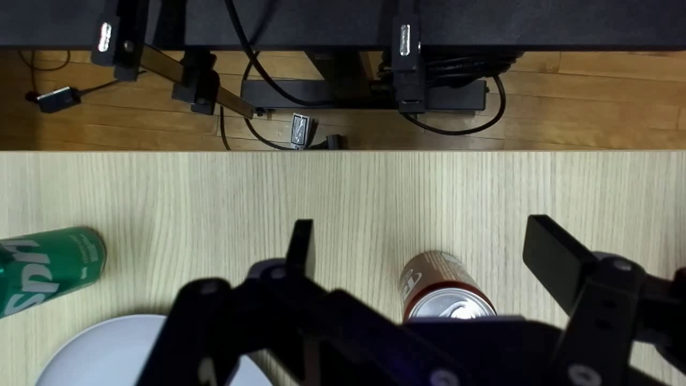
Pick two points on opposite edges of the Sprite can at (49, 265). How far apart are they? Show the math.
Real size ≈ 5.3 cm
Opposite edges: (43, 232), (55, 297)
Size in pixels = √((55 - 43)² + (297 - 232)²) = 66 px
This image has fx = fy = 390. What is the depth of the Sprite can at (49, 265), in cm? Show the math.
Distance = focal length · real size / size in pixels = 390 · 5.3 / 66 = 31.3 cm
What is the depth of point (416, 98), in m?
0.318
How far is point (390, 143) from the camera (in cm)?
113.6
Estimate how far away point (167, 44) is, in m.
0.309
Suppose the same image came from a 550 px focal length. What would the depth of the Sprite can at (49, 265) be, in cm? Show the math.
Distance = focal length · real size / size in pixels = 550 · 5.3 / 66 = 44.2 cm
